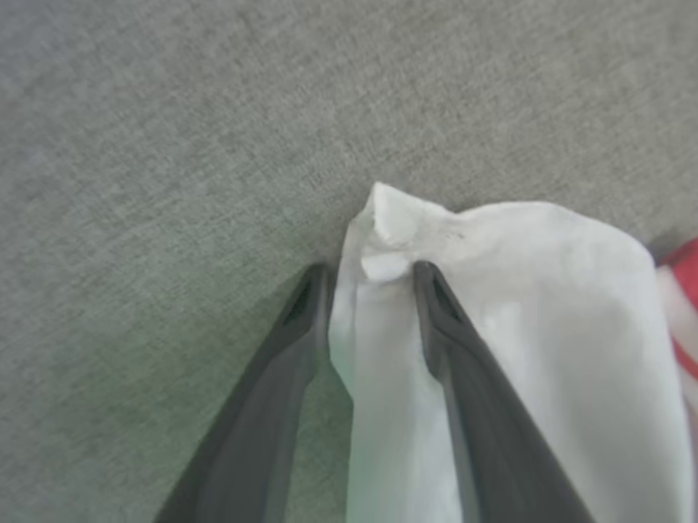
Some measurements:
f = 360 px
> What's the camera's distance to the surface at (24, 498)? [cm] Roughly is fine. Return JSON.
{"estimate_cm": 10}
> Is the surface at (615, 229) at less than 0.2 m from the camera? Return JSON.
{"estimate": true}
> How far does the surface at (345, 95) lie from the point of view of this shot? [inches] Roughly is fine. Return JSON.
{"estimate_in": 3}
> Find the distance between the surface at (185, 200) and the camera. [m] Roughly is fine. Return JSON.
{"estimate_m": 0.08}
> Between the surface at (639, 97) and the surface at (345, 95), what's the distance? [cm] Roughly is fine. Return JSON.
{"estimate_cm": 7}
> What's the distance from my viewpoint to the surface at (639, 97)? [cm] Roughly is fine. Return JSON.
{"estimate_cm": 8}
